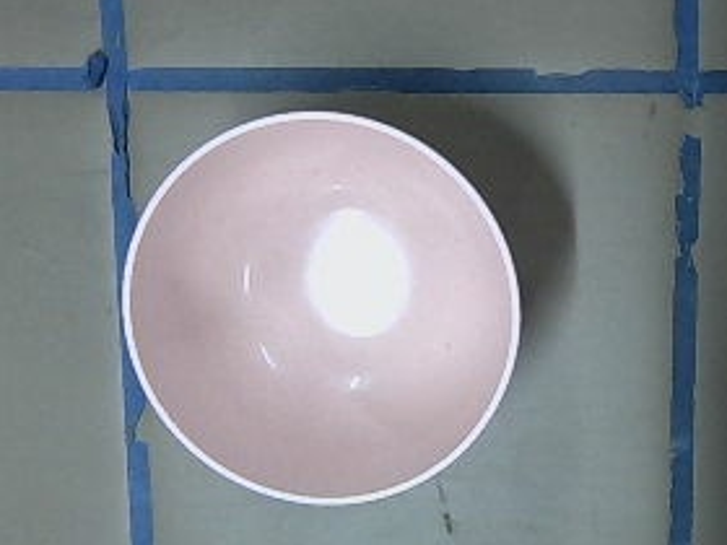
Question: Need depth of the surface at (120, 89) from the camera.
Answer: Roughly 20.8in from the viewpoint.

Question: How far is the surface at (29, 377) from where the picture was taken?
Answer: I'd estimate 22.0in.

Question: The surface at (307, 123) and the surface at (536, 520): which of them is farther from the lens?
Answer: I'd go with the surface at (536, 520).

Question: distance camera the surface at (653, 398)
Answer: 19.9in from the camera.

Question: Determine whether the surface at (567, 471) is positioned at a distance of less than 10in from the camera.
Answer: nope

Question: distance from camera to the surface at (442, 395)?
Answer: 19.2in from the camera.

